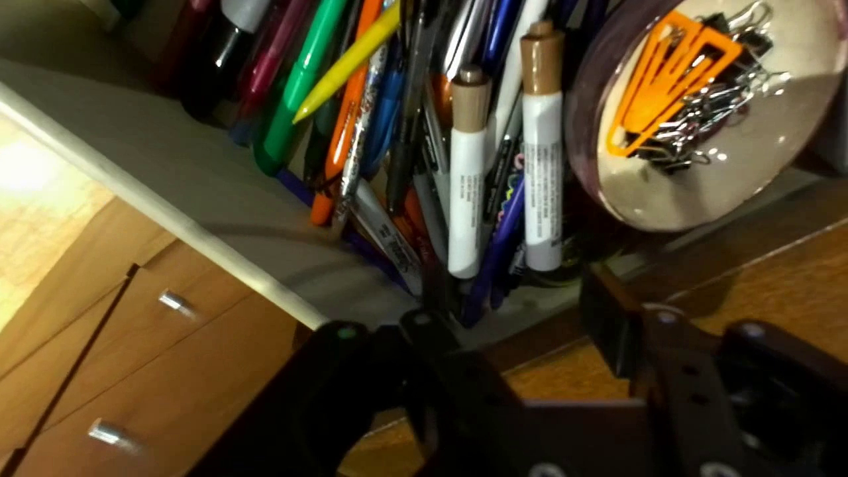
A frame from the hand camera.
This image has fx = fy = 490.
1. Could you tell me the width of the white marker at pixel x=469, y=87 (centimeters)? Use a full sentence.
The true width of the white marker at pixel x=469, y=87 is 1.6 cm.
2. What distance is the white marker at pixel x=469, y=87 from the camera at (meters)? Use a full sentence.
Seen from the camera, the white marker at pixel x=469, y=87 lies at a depth of 0.204 m.
